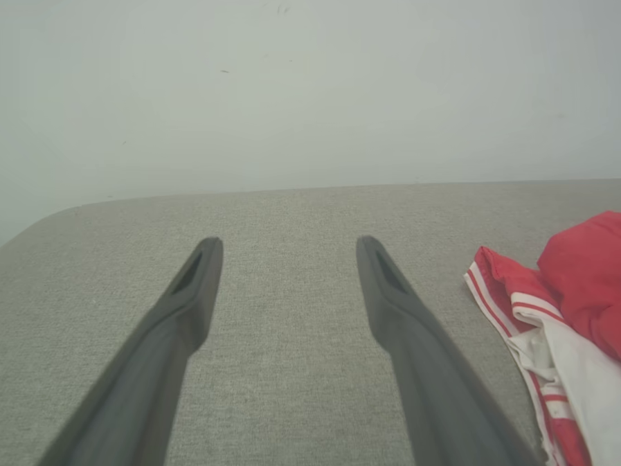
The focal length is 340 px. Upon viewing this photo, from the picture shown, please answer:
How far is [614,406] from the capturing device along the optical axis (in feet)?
0.65

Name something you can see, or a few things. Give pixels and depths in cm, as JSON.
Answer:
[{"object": "garment", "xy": [615, 338], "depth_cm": 21.1}]

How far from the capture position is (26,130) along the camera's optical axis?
0.62 m

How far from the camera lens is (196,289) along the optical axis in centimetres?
8.1

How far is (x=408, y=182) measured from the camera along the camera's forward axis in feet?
2.35

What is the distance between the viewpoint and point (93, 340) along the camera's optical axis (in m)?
0.26

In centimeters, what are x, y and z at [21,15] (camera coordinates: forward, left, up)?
(52.2, 48.7, 36.5)

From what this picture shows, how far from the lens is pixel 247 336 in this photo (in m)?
0.26

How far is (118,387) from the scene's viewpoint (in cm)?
6.1

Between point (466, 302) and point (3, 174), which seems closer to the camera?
point (466, 302)

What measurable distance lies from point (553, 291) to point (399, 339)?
10.06 inches

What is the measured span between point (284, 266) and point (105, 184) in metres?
0.55

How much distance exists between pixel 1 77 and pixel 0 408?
2.092 feet

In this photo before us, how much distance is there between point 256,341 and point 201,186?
19.87 inches

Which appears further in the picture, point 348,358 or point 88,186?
point 88,186

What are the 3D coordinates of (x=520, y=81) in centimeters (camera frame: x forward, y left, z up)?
(63.0, -40.0, 28.8)

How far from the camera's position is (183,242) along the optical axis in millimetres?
378

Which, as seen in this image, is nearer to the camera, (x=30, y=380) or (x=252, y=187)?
(x=30, y=380)
